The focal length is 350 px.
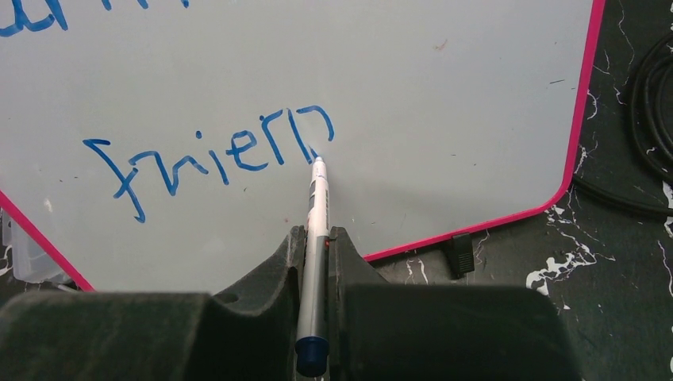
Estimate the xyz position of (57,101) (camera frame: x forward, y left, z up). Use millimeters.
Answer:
(169, 139, 46)

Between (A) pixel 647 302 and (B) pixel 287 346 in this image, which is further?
(A) pixel 647 302

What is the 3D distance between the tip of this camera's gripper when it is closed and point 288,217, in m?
0.081

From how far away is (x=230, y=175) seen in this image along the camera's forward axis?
205 millimetres

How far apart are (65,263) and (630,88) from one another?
1.517ft

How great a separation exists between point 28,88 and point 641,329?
388 millimetres

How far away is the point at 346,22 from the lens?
169mm

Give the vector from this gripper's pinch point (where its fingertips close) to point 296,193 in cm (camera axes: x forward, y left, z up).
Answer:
(6.8, 1.8, 1.8)

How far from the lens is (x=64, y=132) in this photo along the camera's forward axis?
177 millimetres

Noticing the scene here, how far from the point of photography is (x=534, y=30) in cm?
18.3

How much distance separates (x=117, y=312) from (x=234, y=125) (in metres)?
0.168

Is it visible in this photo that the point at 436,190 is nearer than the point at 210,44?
No

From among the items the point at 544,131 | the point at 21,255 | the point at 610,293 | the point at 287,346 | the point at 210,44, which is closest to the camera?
the point at 287,346

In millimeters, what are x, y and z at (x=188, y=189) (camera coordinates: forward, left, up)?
(206, 89, 3)

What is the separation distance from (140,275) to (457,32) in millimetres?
248

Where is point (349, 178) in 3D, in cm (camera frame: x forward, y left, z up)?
(21.7, -0.8, 0.9)

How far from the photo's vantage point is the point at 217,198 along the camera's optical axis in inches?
8.32

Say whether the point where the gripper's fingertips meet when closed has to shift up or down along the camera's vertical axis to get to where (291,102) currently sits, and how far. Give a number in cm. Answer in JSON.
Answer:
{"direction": "up", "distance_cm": 6.7}

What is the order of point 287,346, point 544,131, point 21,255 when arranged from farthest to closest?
point 21,255, point 544,131, point 287,346

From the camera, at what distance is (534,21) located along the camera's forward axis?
7.08 inches

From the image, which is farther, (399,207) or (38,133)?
(399,207)

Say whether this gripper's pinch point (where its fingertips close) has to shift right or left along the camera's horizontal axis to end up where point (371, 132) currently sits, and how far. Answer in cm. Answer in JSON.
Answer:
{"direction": "right", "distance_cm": 2.8}

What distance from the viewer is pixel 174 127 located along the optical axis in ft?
0.606

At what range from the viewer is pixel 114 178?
0.195 m

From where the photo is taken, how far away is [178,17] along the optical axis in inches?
6.22

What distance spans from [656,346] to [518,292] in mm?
286

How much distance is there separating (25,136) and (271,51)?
13.4cm
